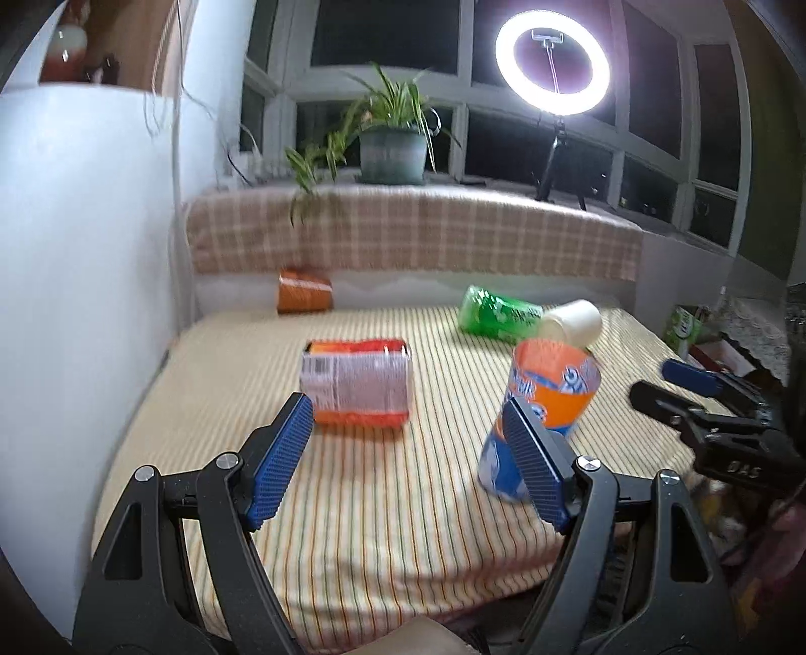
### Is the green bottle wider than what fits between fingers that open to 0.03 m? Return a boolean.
true

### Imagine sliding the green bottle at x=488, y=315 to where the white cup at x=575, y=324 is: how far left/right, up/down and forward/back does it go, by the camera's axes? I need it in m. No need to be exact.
0.11 to the right, 0.01 down, 0.05 back

